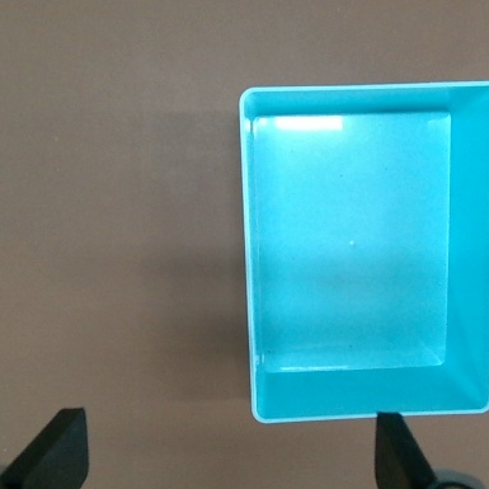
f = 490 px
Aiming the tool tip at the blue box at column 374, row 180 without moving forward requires 13.3 cm right and 8.7 cm up.
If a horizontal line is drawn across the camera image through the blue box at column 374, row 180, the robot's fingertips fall below it.
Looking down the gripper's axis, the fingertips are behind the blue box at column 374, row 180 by 39.9 cm.
